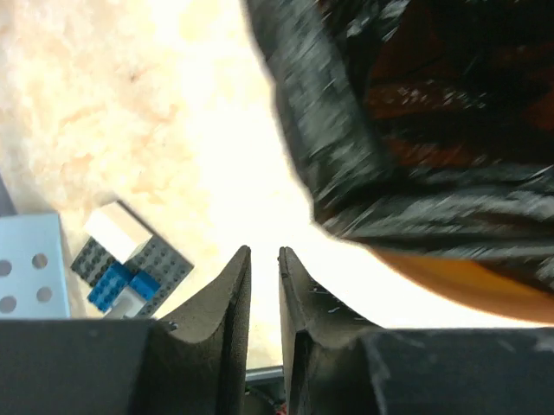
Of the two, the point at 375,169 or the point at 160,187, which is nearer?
the point at 375,169

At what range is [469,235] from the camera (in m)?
0.149

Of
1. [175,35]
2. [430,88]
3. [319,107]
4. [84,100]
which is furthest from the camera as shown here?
[84,100]

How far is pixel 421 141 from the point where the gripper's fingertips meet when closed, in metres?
0.159

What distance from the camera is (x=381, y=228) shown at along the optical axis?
0.485 feet

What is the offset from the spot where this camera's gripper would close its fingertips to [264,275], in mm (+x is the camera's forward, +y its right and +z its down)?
(305, -11, 63)

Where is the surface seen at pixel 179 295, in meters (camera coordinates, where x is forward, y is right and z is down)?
(0.485, -0.128, 0.115)

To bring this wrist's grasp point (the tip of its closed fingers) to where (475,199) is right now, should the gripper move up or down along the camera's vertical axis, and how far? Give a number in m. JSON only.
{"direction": "up", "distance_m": 0.023}

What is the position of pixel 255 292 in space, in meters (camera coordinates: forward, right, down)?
(0.462, -0.027, 0.105)

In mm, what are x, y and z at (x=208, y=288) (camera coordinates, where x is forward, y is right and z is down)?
(100, -19, 22)

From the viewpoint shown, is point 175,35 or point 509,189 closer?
point 509,189

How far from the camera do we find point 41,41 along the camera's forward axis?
0.433 m

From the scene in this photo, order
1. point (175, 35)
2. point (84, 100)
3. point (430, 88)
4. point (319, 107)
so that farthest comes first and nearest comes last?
point (84, 100) → point (175, 35) → point (430, 88) → point (319, 107)

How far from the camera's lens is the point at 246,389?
18.74 inches

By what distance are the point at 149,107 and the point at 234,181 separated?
13.1 cm

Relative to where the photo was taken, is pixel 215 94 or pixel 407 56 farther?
pixel 215 94

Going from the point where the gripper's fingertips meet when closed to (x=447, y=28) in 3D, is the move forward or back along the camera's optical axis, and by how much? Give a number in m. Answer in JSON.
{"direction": "forward", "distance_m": 0.130}

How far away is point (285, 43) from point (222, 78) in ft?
0.956

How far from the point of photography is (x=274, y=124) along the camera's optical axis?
0.406m

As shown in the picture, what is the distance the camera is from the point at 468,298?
17.3 cm

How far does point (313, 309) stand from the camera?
85 mm

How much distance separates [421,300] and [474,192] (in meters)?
0.311

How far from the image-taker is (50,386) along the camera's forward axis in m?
0.030

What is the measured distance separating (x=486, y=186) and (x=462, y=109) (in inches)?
5.78

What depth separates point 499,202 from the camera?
14.7 cm

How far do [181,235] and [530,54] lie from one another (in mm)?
385

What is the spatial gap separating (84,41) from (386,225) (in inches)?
17.00
